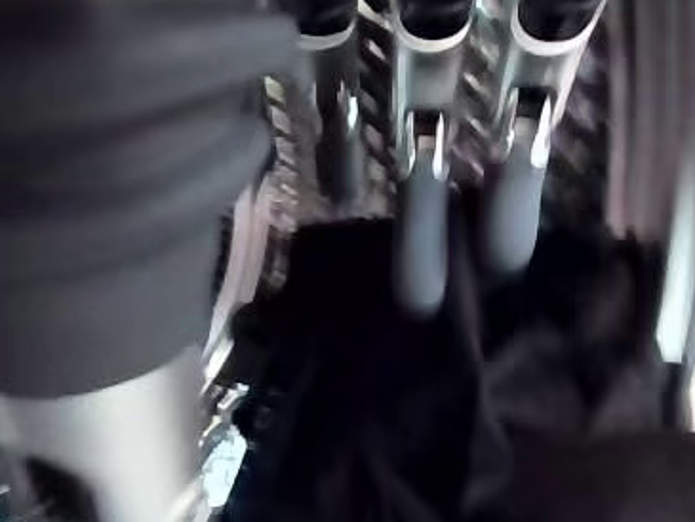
What's the range from the camera to pixel x=158, y=498?
Approx. 82 millimetres

What's the range from the camera to pixel x=94, y=71?
Approx. 48 millimetres

What's the range from the camera to pixel x=139, y=362?
Approx. 65 millimetres

What's the range from the camera to pixel x=347, y=27?
Approx. 122 millimetres

What's the range from the camera to pixel x=151, y=183?
Approx. 55 millimetres

What's the range from the camera to pixel x=256, y=75?
Approx. 61 millimetres

Could you estimate how far pixel x=19, y=380 is from the camera?
Approx. 64 millimetres

